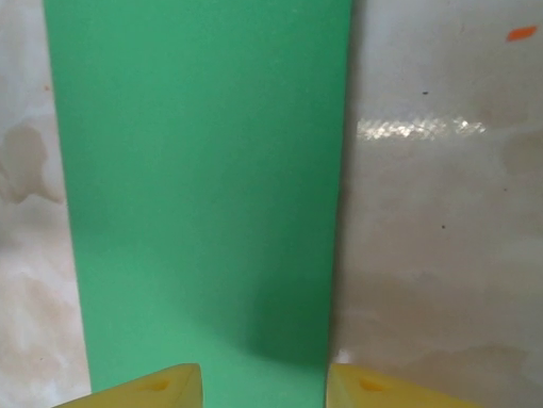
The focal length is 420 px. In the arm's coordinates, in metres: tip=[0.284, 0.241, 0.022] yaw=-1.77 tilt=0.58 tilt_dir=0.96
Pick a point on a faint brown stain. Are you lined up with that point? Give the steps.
Faint brown stain: pixel (531, 151)
Going straight down, the gripper lands at: (293, 356)
Gap right in the image: about 0.045 m
Gap up in the image: about 0.051 m
Image right, in the arm's axes = (cos(yaw), sin(yaw)) = (cos(-1.77), sin(-1.77)) = (-0.198, -0.980)
Image up, in the arm's axes = (-sin(yaw), cos(yaw)) = (0.980, -0.198)
Move = gap right * image right + gap up * image up = 0.045 * (-0.198, -0.980) + 0.051 * (0.980, -0.198) = (0.041, -0.054) m
New position = tip + move = (0.284, 0.241) + (0.041, -0.054) = (0.325, 0.187) m
Distance to move = sqrt(0.041^2 + (-0.054)^2) = 0.068 m
Lined up (within 0.02 m)? 0.068 >= 0.02, so no
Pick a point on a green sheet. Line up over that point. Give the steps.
Green sheet: pixel (200, 76)
Going straight down, the gripper lands at: (293, 356)
Gap right in the image: about -0.024 m
Gap up in the image: about 0.067 m
Image right, in the arm's axes = (cos(yaw), sin(yaw)) = (cos(-1.77), sin(-1.77)) = (-0.198, -0.980)
Image up, in the arm's axes = (-sin(yaw), cos(yaw)) = (0.980, -0.198)
Move = gap right * image right + gap up * image up = -0.024 * (-0.198, -0.980) + 0.067 * (0.980, -0.198) = (0.070, 0.010) m
New position = tip + move = (0.284, 0.241) + (0.070, 0.010) = (0.354, 0.251) m
Distance to move = sqrt(0.070^2 + 0.010^2) = 0.071 m
Lined up before the move (within 0.02 m)? 0.071 >= 0.02, so no
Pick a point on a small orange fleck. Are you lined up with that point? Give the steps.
Small orange fleck: pixel (522, 33)
Going straight down, the gripper lands at: (293, 356)
Gap right in the image: about 0.041 m
Gap up in the image: about 0.069 m
Image right, in the arm's axes = (cos(yaw), sin(yaw)) = (cos(-1.77), sin(-1.77)) = (-0.198, -0.980)
Image up, in the arm's axes = (-sin(yaw), cos(yaw)) = (0.980, -0.198)
Move = gap right * image right + gap up * image up = 0.041 * (-0.198, -0.980) + 0.069 * (0.980, -0.198) = (0.060, -0.054) m
New position = tip + move = (0.284, 0.241) + (0.060, -0.054) = (0.344, 0.187) m
Distance to move = sqrt(0.060^2 + (-0.054)^2) = 0.081 m
Lined up (within 0.02 m)? 0.081 >= 0.02, so no
